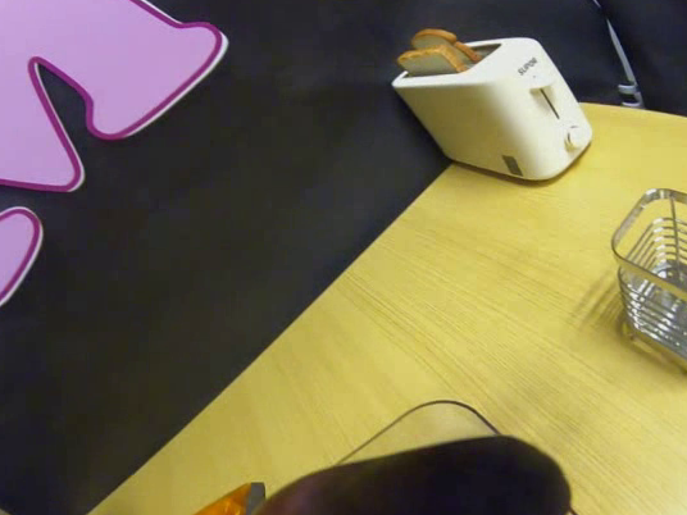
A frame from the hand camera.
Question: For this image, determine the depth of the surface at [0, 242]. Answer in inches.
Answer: Somewhere near 11.6 inches.

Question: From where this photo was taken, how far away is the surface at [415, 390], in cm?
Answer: Roughly 37.7 centimetres from the viewpoint.

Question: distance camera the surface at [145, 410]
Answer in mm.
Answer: I'd estimate 491 millimetres.

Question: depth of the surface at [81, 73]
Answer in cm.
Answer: About 27.9 centimetres from the camera.

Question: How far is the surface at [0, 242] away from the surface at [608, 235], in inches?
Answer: Straight line: 23.3 inches.

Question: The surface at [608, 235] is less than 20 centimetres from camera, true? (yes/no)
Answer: No

